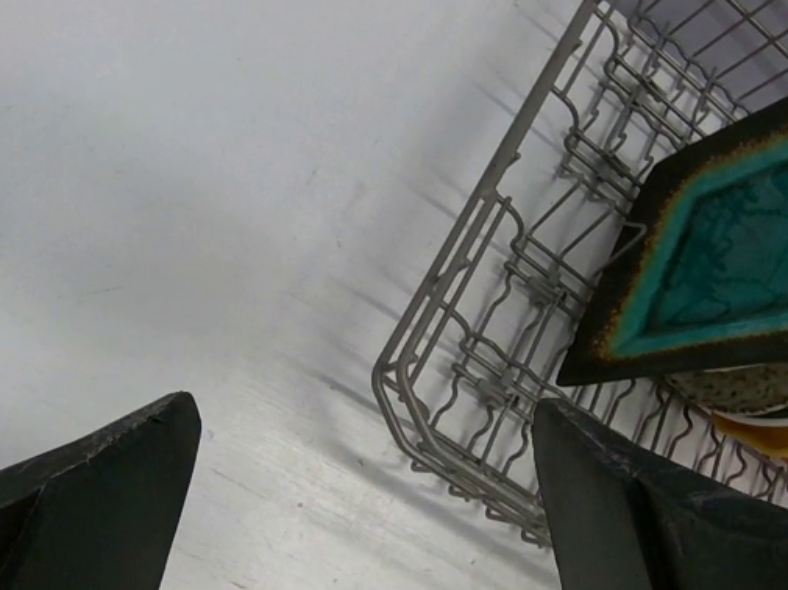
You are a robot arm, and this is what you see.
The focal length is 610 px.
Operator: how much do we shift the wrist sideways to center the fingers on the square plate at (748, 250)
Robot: 21.1 cm right.
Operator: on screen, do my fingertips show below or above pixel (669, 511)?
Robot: Above.
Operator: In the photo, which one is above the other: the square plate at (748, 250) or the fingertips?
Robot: The square plate at (748, 250).
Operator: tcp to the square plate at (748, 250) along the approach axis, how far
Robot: 17.9 cm.
